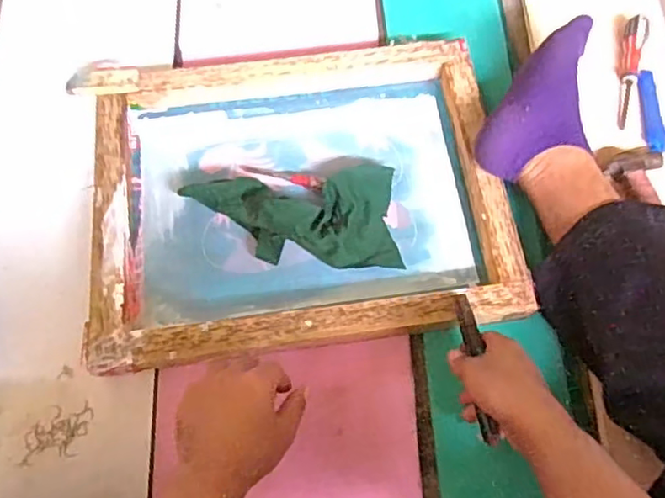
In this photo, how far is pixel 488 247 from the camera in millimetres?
693

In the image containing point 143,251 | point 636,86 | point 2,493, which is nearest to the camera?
point 2,493

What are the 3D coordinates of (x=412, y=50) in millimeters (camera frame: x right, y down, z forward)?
(101, -252, 780)

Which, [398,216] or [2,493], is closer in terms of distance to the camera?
[2,493]

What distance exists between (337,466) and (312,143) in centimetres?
38.0

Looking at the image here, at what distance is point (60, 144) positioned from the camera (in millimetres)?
758

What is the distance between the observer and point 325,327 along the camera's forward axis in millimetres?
649

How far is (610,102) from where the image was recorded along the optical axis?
2.614 feet

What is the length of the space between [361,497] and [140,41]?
63.1cm

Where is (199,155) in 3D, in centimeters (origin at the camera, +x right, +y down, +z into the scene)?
(-16.3, -11.5, 75.3)

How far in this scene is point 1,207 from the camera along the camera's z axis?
0.721 meters

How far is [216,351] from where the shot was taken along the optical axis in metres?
0.638

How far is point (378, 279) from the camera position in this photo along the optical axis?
2.295 feet

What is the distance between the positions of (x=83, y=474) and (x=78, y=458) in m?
0.018

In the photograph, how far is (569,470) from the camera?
0.451 metres

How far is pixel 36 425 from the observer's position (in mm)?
638

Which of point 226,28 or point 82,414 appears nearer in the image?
point 82,414

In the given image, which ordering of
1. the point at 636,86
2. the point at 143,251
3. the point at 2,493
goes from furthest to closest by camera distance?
1. the point at 636,86
2. the point at 143,251
3. the point at 2,493

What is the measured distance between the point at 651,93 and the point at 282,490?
65.4 cm

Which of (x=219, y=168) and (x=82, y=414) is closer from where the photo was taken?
(x=82, y=414)

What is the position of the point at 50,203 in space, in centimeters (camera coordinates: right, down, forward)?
(-33.2, -5.4, 72.5)

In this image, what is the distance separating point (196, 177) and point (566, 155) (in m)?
0.422

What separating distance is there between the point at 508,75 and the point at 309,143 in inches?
10.75
